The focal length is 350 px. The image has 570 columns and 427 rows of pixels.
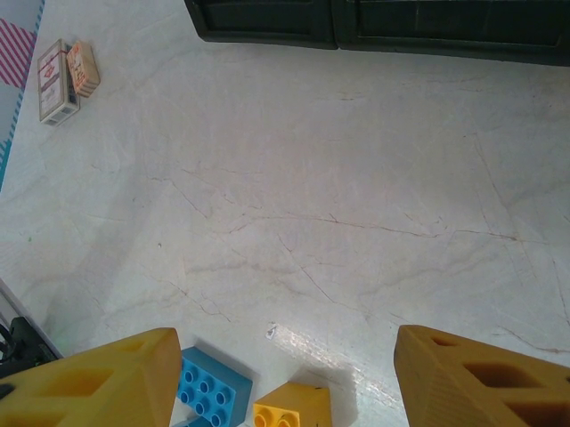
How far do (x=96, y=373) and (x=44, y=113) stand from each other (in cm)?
45.8

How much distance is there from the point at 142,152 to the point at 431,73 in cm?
26.6

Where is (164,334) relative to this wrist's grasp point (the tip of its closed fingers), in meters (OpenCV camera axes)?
(-0.030, -0.006, -0.009)

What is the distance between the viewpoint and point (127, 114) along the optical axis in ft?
1.185

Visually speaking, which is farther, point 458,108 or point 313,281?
point 313,281

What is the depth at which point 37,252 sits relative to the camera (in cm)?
44.6

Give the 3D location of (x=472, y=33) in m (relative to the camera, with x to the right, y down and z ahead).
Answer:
(0.087, -0.083, 0.157)

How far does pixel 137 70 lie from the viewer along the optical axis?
1.175ft

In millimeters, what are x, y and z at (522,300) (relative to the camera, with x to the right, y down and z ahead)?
(118, 42, 169)

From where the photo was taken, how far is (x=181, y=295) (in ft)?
0.976

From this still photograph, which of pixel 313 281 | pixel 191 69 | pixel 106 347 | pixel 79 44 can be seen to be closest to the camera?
pixel 106 347

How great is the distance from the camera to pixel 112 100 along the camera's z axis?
379 millimetres

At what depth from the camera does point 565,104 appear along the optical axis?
6.56 inches

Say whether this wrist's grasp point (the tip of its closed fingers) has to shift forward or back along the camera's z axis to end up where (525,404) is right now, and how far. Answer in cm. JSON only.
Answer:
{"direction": "back", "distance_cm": 3.5}

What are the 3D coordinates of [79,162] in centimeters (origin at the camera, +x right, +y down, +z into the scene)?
(-23.5, -6.1, 40.6)

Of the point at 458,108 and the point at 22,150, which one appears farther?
the point at 22,150

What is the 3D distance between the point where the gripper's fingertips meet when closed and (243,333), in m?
0.177

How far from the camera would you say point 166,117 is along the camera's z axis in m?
0.327

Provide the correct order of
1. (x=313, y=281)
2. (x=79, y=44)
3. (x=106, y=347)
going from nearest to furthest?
(x=106, y=347) < (x=313, y=281) < (x=79, y=44)

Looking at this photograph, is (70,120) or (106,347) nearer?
(106,347)

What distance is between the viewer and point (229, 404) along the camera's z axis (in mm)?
238

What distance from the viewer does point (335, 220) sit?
227mm

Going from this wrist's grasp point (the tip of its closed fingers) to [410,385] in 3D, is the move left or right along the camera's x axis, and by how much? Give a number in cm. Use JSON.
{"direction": "right", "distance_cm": 3.0}

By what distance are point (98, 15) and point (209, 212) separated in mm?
307

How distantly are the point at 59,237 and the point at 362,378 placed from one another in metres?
0.386

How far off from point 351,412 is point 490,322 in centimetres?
9.7

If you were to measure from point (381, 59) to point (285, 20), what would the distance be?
2.53 inches
